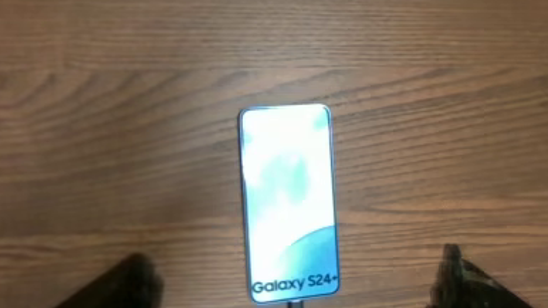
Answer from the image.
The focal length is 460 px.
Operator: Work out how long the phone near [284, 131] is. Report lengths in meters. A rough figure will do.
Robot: 0.16 metres
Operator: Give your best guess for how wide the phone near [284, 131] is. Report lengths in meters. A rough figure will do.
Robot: 0.07 metres
